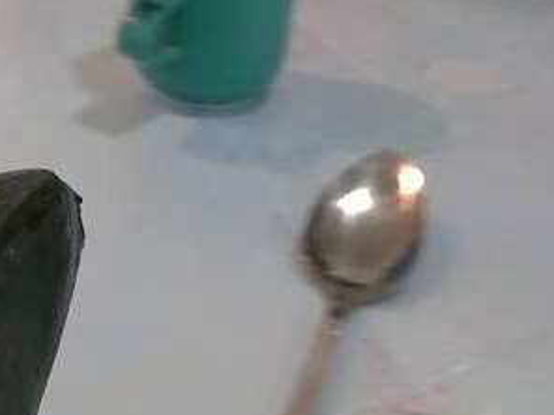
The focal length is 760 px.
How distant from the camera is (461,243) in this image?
0.920ft

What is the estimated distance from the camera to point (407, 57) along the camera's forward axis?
17.33 inches

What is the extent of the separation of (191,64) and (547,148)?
0.561 feet

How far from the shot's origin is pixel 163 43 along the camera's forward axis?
1.029 ft

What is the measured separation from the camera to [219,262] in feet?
0.835

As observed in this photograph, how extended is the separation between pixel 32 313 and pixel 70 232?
16 mm

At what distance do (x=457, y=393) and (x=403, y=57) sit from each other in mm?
265

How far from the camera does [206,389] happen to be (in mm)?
206

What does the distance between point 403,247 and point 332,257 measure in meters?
0.023

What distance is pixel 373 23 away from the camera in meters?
0.488

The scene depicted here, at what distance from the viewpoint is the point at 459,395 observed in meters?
0.215

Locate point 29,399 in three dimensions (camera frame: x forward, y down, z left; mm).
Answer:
(85, 21, 28)

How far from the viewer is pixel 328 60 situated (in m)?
0.420

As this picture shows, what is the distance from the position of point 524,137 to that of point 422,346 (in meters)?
0.171

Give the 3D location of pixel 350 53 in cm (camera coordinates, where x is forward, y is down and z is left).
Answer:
(43.6, -9.0, -4.3)

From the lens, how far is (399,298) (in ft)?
0.817

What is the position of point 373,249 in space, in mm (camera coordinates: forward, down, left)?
(230, 12, -29)
